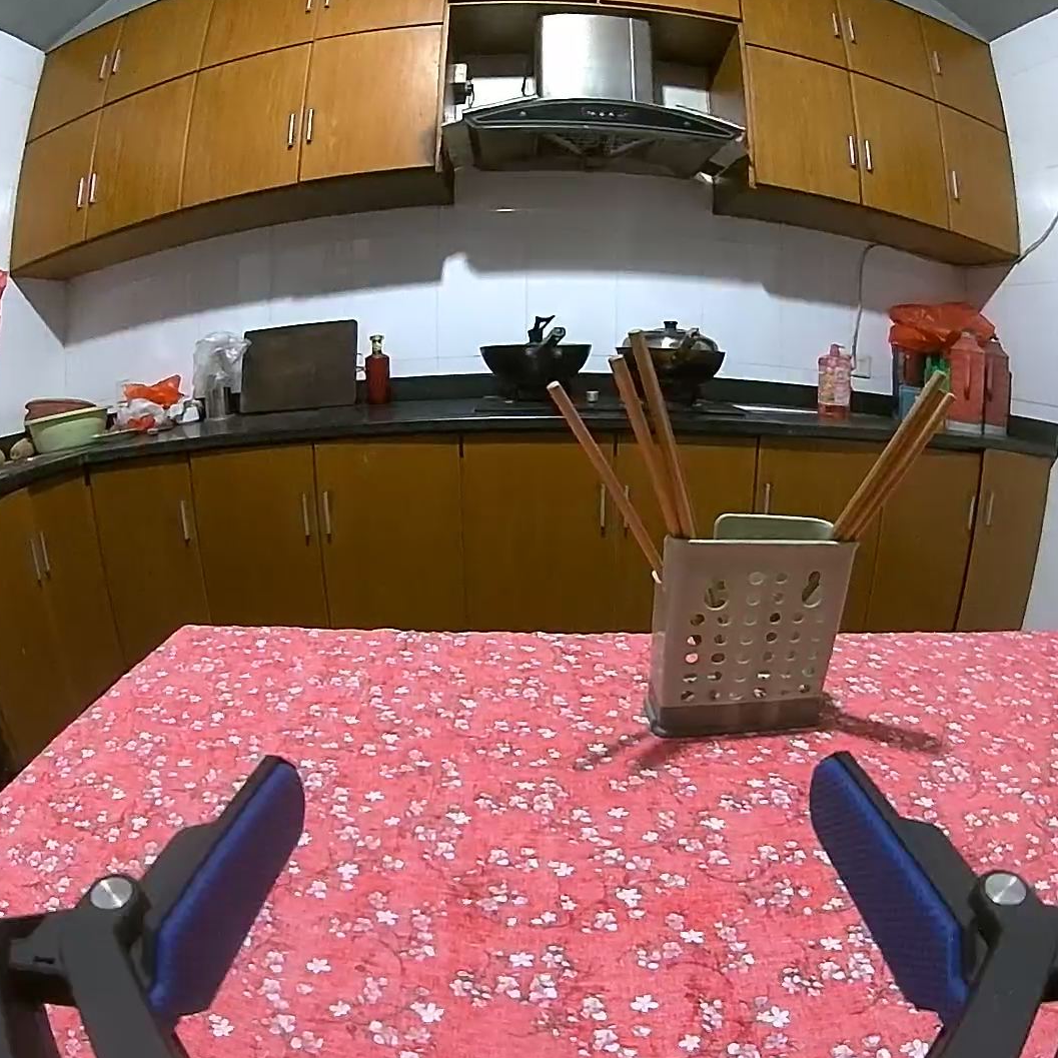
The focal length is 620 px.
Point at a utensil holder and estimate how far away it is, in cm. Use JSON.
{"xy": [748, 601], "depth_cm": 38.9}
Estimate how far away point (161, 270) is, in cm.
171.4
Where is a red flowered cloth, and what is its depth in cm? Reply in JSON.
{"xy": [553, 957], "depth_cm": 24.3}
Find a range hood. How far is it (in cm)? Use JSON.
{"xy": [592, 112], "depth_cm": 130.1}
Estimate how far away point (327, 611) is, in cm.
158.6
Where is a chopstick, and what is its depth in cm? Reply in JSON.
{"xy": [681, 529], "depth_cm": 36.6}
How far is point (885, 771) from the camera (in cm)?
36.8
